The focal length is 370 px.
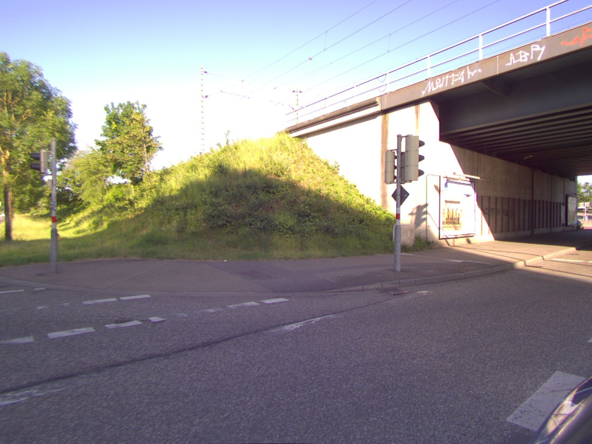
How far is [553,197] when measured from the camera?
29671mm

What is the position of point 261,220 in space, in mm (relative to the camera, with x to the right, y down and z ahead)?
(-1407, -61, 14656)

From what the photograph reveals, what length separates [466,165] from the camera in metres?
18.3

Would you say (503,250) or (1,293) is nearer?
(1,293)

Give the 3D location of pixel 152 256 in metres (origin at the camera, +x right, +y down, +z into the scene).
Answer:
(-4.78, 1.09, 12.01)

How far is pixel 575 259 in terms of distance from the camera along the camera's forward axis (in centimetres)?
1351

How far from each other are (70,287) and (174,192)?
43.6 feet

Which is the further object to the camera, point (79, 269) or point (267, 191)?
point (267, 191)

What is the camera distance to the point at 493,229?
20.8 meters

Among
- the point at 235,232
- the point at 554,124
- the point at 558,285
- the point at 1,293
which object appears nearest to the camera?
the point at 1,293

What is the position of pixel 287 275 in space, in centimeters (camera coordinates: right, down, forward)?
(-23, 128, 914)

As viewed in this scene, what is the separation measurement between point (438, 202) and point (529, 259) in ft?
14.2

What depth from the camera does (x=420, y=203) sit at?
16.2 m

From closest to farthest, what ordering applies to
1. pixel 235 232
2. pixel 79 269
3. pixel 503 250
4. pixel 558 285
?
pixel 558 285 → pixel 79 269 → pixel 235 232 → pixel 503 250

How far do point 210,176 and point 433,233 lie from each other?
460 inches

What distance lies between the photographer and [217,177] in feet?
63.2

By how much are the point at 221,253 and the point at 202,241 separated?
1.39 meters

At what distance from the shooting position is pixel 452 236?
17.3m

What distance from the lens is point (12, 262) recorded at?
1067cm

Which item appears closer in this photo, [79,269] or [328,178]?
[79,269]

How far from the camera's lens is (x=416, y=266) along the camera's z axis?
34.3ft

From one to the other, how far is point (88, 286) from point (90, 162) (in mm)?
44570

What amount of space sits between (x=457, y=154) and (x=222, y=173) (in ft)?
38.4
